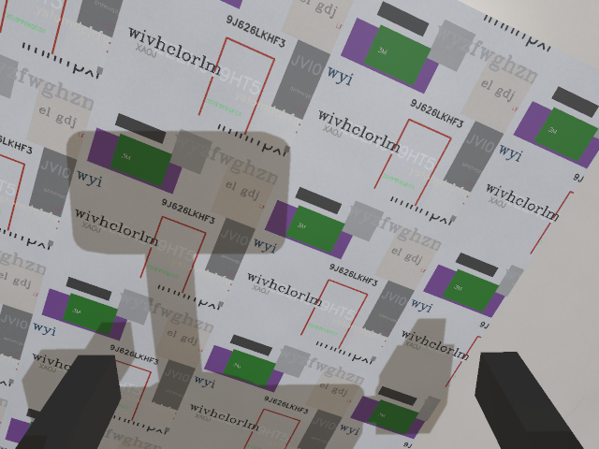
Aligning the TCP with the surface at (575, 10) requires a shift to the right.
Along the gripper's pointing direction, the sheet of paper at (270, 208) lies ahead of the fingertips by 4.0 cm.
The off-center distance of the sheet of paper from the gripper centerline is 0.9 cm to the left.
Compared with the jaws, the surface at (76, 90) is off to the left.
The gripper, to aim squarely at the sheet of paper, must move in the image up.
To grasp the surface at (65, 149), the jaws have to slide left.
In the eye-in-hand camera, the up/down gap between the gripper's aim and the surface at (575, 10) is 9.7 cm up.
